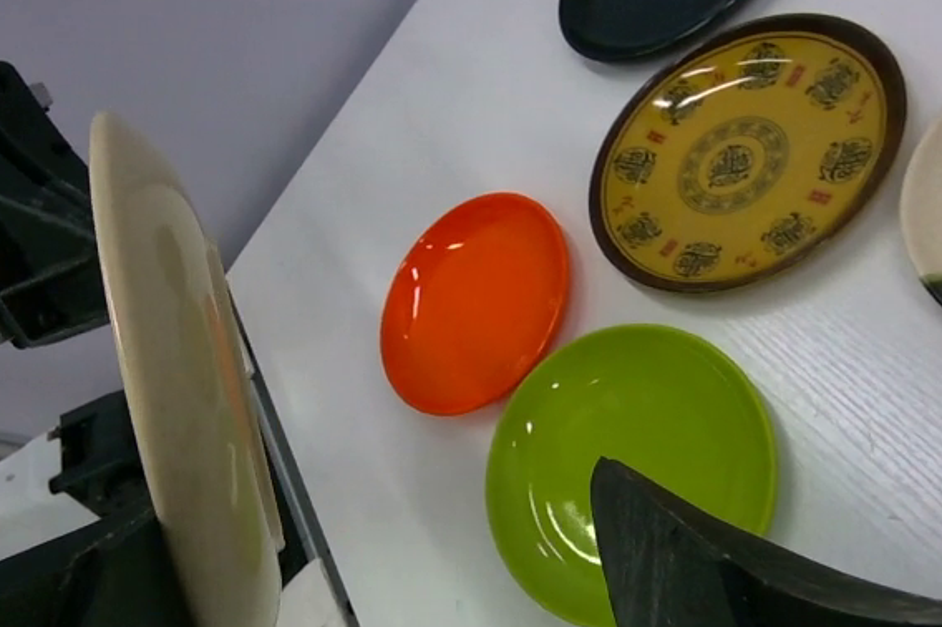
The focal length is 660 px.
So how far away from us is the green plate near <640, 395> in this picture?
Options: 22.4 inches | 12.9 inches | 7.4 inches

12.9 inches

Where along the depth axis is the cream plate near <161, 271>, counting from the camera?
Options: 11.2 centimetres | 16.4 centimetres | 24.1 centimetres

11.2 centimetres

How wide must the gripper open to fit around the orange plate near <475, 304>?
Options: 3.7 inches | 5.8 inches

5.8 inches

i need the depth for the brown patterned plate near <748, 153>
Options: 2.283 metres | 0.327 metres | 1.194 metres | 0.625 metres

0.327 metres

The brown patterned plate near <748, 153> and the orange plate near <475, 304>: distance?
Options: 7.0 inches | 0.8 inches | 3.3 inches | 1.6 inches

7.0 inches

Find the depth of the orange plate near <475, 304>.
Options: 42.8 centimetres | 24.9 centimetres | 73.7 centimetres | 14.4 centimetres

42.8 centimetres

